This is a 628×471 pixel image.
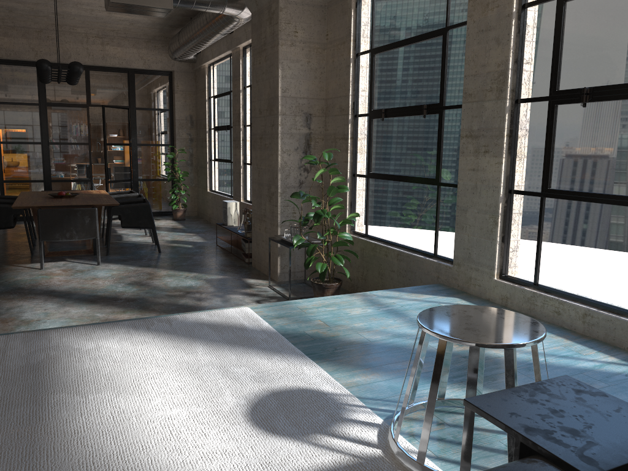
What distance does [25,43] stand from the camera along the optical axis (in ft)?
33.8

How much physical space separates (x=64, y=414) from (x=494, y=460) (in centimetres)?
168

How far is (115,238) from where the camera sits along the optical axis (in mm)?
9042

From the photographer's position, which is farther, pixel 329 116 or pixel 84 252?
pixel 84 252

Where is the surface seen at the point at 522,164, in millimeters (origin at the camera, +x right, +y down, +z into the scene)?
(1441, -493, 3754)

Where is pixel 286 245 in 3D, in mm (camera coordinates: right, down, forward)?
(-286, 104, 5574)

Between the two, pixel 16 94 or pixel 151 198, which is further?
pixel 151 198

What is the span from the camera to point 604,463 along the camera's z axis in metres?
1.25

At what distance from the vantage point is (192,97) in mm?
11775

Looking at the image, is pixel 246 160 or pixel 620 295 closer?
pixel 620 295

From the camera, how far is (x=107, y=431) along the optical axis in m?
2.09

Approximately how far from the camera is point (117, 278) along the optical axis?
20.9 ft

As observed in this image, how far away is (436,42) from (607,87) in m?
1.69

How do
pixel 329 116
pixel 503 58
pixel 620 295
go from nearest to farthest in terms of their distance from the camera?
pixel 620 295, pixel 503 58, pixel 329 116

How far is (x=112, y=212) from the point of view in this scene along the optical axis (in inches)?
299

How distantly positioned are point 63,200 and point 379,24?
510 cm

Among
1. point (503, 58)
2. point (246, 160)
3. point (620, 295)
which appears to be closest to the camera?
point (620, 295)

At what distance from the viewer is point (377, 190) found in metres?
5.47

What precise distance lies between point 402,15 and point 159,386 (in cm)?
392

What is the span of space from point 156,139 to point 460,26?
29.1ft

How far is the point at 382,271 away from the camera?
17.5 feet

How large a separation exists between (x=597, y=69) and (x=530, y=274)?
1.37m

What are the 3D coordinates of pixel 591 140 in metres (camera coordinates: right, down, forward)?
(1.67, -0.57, 3.27)
